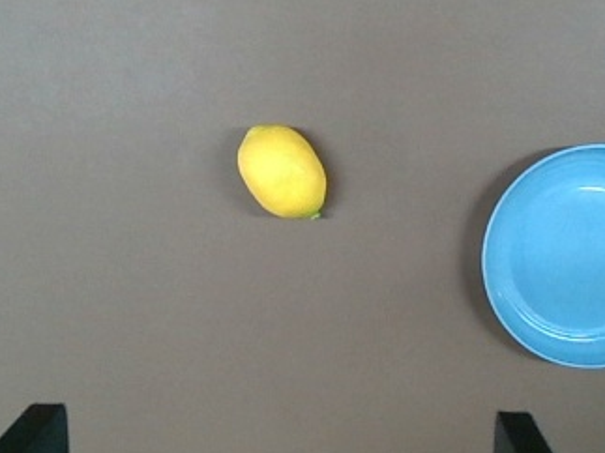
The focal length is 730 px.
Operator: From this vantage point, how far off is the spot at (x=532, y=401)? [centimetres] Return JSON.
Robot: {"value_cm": 67.3}
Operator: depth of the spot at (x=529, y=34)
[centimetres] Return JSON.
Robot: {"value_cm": 61.9}
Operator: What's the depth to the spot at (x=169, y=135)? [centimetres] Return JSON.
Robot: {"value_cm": 64.3}
